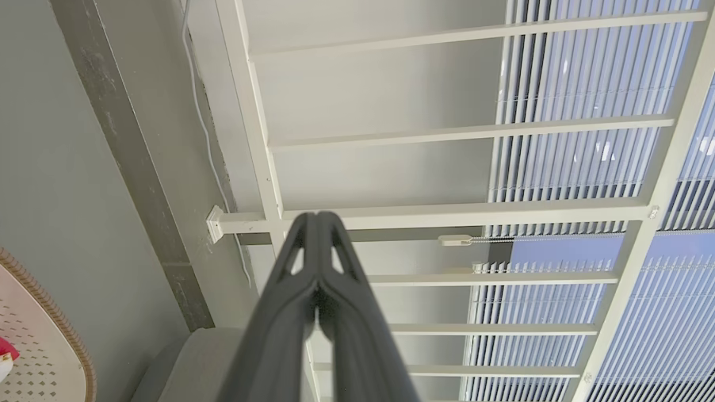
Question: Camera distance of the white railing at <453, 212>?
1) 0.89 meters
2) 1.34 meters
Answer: 1) 0.89 meters

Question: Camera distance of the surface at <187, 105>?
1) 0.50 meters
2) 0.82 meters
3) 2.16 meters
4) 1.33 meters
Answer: 2) 0.82 meters

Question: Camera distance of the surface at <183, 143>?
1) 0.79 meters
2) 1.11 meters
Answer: 1) 0.79 meters

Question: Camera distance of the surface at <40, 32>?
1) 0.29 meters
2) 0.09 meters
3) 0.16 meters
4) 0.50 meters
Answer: 4) 0.50 meters

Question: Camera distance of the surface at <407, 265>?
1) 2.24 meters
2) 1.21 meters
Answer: 2) 1.21 meters

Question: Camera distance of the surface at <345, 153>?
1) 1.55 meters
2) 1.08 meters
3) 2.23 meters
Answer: 2) 1.08 meters

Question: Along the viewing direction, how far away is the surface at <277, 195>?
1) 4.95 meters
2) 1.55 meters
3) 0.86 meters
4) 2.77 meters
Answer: 3) 0.86 meters

